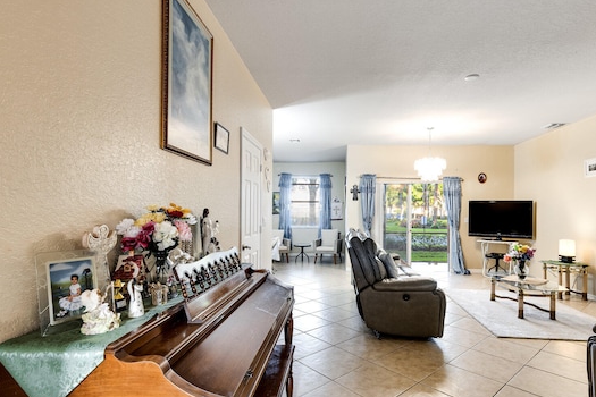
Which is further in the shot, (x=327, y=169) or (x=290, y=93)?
(x=327, y=169)

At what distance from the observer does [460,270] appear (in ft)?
20.9

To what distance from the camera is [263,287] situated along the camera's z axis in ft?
6.72

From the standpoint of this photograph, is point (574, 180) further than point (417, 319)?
Yes

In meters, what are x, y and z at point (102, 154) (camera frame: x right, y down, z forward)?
(-0.78, -0.17, 1.35)

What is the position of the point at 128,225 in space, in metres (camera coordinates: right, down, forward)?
(-0.67, 0.11, 1.33)

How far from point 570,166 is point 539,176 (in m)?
0.79

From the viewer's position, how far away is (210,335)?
125 centimetres

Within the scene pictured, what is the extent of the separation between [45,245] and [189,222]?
24.7 inches

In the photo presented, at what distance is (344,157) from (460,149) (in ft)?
9.31

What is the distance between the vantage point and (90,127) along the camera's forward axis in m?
1.29

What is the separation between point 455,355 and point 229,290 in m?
2.32

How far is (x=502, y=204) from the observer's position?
611 centimetres

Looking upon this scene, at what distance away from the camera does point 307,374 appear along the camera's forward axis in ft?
8.16

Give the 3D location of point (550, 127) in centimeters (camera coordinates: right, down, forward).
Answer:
(431, -121, 513)

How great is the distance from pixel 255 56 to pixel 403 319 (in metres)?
2.95

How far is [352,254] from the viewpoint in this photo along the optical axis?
137 inches

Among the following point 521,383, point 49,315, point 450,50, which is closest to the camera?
point 49,315

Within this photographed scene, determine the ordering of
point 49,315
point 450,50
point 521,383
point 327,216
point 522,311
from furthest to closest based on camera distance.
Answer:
point 327,216 > point 522,311 > point 450,50 > point 521,383 > point 49,315

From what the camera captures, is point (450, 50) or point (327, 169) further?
point (327, 169)

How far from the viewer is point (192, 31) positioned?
6.80ft

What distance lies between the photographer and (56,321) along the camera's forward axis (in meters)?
1.02

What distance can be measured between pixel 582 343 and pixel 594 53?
2770 millimetres
